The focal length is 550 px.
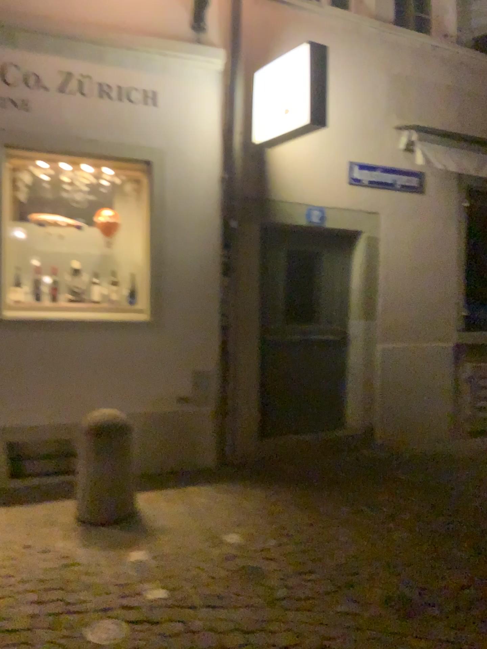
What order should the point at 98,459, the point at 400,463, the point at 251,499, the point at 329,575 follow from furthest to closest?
the point at 400,463, the point at 251,499, the point at 98,459, the point at 329,575

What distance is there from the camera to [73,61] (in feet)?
13.5

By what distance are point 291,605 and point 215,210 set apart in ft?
9.98

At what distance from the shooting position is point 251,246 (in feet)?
15.7

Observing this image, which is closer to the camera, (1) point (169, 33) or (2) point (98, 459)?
(2) point (98, 459)

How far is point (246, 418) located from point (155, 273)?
152 centimetres

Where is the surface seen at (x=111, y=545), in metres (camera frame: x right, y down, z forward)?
(-0.75, 1.31, 3.14)

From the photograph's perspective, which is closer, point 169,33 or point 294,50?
point 294,50

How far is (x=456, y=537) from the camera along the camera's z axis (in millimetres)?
3346

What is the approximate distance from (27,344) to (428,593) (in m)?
3.10

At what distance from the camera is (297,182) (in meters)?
4.89

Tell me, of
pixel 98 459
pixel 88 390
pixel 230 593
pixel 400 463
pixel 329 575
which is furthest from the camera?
pixel 400 463

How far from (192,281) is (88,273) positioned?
0.94 meters

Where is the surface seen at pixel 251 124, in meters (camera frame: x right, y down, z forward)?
(0.07, -1.54, 4.36)

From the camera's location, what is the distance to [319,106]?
13.5 ft

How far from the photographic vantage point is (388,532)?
341cm

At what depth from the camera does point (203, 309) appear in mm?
4559

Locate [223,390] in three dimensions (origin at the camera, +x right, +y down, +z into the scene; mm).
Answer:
(-165, 624, 4680)

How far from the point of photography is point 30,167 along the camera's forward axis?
420 cm

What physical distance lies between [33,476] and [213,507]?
4.72 ft

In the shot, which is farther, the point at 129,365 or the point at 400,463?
the point at 400,463

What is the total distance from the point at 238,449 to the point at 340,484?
39.0 inches

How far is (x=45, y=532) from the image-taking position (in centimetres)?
327
